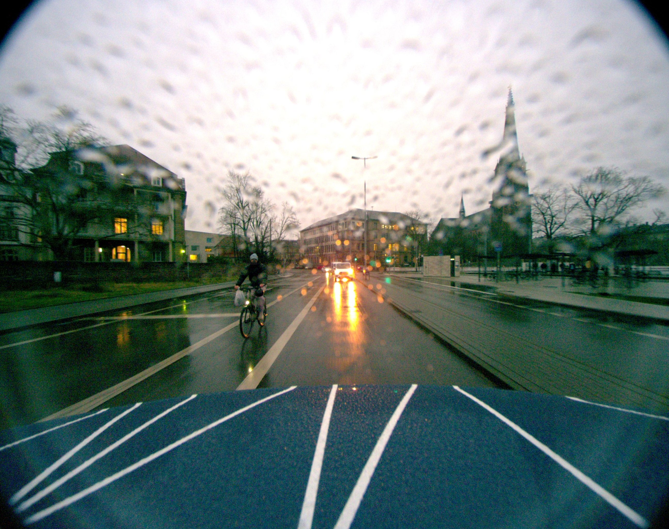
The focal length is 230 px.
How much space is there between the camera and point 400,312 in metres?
7.51

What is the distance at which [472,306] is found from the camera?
9193 mm

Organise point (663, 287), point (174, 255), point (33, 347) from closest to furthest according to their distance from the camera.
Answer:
point (33, 347) → point (663, 287) → point (174, 255)

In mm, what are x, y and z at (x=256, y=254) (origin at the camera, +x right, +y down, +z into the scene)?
(-14624, -2360, 43617)

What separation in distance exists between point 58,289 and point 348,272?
21647 mm

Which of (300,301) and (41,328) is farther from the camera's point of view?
(300,301)

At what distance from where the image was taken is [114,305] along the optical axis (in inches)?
426

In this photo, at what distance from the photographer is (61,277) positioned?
2590cm

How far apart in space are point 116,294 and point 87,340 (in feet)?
32.9

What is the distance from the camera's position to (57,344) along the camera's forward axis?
5.75 meters

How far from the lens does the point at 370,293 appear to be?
13.3m

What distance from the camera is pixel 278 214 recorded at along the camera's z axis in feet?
158

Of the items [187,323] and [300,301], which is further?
[300,301]

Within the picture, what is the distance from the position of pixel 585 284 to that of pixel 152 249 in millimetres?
55521

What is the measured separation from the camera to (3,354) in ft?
17.0

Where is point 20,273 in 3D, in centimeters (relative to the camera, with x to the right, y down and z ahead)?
(-3300, 69, 2460)

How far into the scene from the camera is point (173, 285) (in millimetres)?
18950

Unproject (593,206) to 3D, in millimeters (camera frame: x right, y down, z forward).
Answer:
(51733, -12146, 47221)

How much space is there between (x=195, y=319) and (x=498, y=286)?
19.2 meters

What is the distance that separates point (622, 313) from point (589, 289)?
1176 centimetres

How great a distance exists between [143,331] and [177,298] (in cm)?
754

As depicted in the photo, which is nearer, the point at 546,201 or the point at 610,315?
the point at 610,315

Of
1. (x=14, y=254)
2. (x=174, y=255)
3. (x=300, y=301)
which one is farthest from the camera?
(x=14, y=254)
